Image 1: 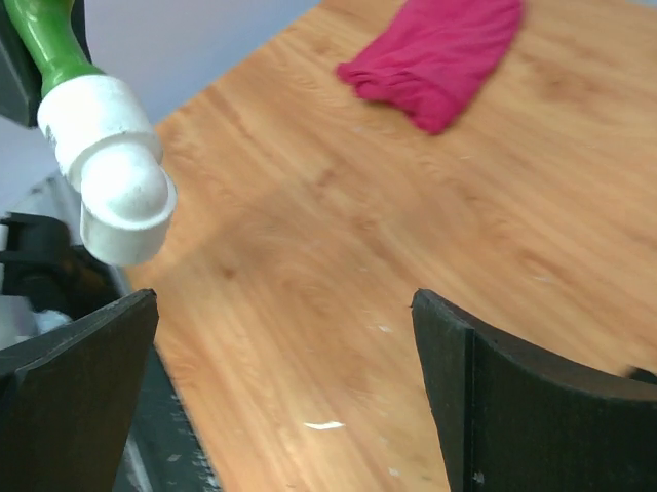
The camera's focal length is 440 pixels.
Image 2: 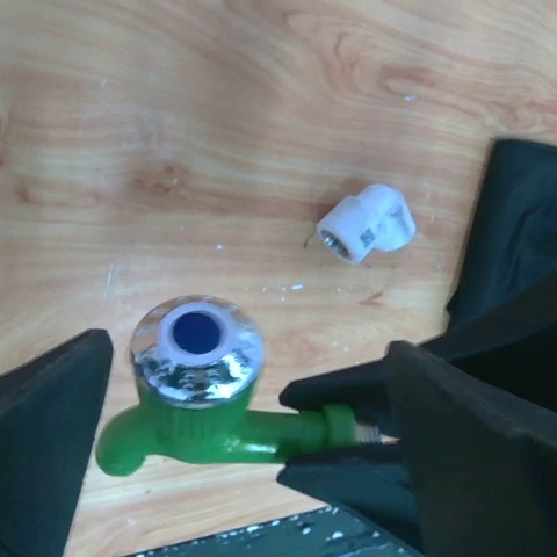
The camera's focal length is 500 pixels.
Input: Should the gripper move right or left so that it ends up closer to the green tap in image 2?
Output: left
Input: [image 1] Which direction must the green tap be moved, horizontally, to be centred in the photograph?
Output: right
